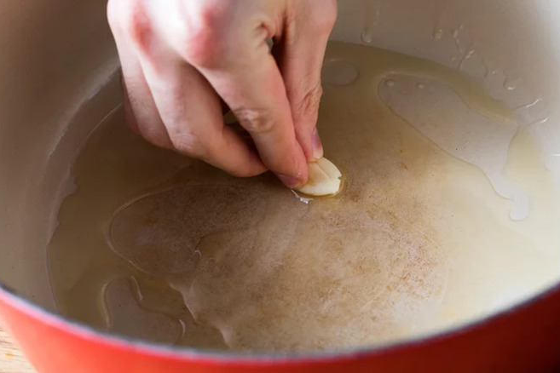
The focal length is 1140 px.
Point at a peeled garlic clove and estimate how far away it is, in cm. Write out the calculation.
Pixel: (321, 179)
Endpoints: (303, 193), (335, 165)
Size in pixels = √((335 - 303)² + (193 - 165)²) = 43 px
Physical size ≈ 1.9 cm
Depth = focal length · physical size / size in pixels = 1140 · 1.9 / 43 = 50.4 cm
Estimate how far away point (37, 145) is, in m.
0.550
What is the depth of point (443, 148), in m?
0.532
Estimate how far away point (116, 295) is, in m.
0.474
